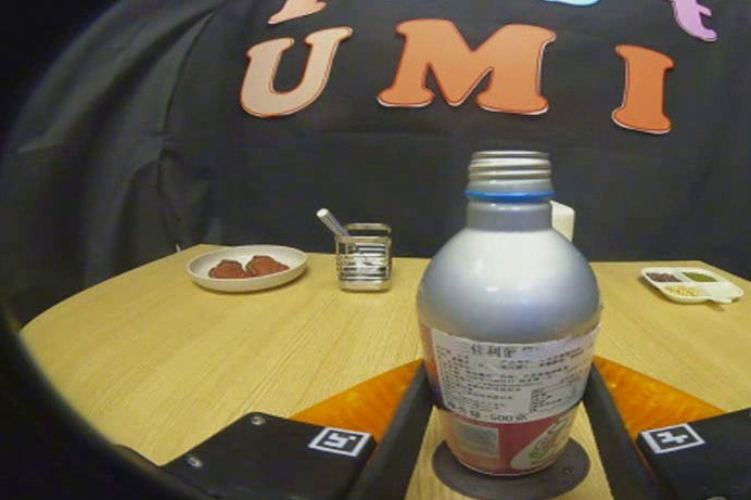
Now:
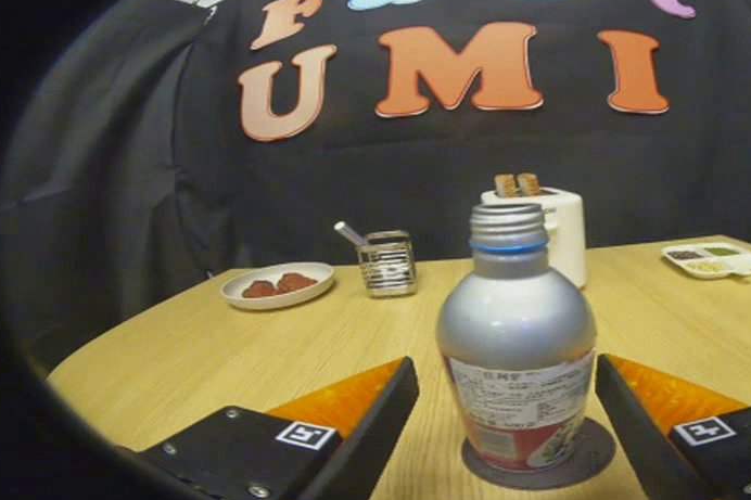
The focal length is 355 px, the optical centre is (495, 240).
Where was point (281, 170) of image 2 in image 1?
[270, 148]
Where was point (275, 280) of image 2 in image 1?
[244, 261]
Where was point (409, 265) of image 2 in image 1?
[386, 260]
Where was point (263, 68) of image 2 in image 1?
[275, 44]
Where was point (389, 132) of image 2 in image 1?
[386, 122]
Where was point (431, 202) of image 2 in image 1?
[415, 198]
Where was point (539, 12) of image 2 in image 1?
[563, 19]
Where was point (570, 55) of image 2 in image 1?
[584, 65]
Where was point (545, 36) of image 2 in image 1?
[563, 43]
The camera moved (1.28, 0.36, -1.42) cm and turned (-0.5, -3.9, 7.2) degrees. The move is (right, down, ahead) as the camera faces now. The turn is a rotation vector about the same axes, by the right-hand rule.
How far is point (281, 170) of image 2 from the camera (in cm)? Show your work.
In image 1: (270, 148)
Lens distortion: too large to triangulate
Estimated depth ≈ 76.7 cm
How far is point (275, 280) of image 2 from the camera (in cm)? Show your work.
In image 1: (244, 261)
Lens distortion: too large to triangulate
Estimated depth ≈ 58.1 cm
